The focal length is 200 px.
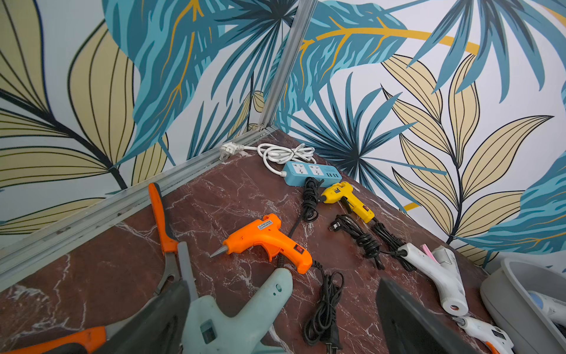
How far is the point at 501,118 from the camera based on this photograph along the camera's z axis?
1.466ft

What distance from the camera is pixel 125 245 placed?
24.8cm

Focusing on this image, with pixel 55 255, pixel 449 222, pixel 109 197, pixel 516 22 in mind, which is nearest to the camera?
pixel 55 255

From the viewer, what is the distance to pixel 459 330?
368 mm

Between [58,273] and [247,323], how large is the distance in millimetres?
203

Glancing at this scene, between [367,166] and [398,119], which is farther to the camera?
[367,166]

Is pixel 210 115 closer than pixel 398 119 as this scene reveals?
Yes

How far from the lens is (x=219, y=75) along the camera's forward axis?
394 millimetres

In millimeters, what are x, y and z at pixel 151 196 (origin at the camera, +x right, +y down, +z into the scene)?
(-188, 28, 283)

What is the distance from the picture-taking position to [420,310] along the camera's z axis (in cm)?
7.2

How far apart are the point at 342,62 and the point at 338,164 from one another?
277 mm

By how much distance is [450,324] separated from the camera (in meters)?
0.372

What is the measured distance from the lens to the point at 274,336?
0.806 ft

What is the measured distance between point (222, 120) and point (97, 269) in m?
0.355

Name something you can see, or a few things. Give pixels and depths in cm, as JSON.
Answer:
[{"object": "pale green glue gun", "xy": [239, 324], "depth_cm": 21.2}]

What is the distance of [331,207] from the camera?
0.469 m

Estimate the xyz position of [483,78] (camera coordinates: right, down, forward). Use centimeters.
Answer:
(44.3, -20.0, 43.4)

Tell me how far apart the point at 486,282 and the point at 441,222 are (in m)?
0.165
